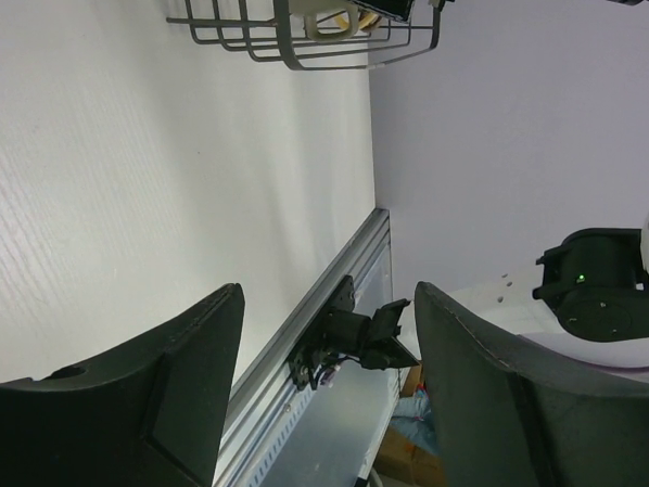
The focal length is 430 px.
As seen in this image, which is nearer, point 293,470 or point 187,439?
point 187,439

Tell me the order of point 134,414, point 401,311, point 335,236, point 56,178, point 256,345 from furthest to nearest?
point 335,236
point 401,311
point 256,345
point 56,178
point 134,414

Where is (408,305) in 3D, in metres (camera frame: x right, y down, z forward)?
(0.118, 0.087, 0.598)

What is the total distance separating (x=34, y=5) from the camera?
0.228 meters

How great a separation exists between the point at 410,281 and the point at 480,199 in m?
0.250

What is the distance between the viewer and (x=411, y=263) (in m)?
0.900

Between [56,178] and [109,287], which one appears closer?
[56,178]

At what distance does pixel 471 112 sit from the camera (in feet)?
2.276

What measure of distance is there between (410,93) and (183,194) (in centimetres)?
50.7

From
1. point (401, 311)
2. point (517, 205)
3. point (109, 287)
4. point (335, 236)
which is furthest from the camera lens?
point (517, 205)

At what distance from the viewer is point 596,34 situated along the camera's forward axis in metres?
0.570

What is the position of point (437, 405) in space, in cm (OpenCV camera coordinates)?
(3.1, 4.5, 11.7)

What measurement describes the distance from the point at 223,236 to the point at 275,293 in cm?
13.1

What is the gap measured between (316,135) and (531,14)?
35.9 centimetres

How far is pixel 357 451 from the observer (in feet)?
3.002

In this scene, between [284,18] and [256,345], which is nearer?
[284,18]

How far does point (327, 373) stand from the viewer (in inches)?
26.44

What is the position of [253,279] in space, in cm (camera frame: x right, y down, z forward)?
(-7.7, 3.9, 46.2)

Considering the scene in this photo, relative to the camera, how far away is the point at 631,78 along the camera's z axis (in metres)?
0.577

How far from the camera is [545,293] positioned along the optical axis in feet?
1.294

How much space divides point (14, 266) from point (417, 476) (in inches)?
156.51

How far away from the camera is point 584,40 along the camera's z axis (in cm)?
57.9

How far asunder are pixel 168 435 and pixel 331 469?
797 millimetres
